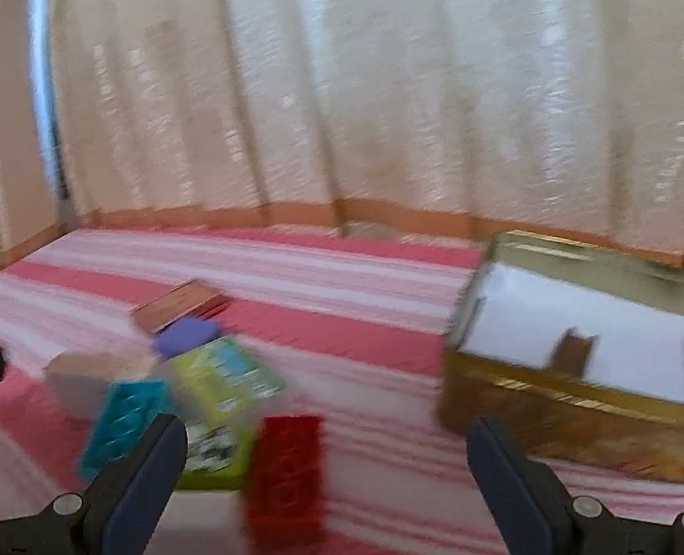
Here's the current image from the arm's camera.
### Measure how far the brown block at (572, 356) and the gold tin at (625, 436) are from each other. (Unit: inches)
2.9 inches.

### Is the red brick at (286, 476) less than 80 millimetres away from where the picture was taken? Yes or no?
No.

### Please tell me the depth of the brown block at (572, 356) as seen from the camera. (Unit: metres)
0.228 metres.

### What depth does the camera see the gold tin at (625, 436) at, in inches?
6.3 inches.

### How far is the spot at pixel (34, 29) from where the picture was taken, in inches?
17.9 inches.

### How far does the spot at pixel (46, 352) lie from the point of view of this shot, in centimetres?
28.9 centimetres.

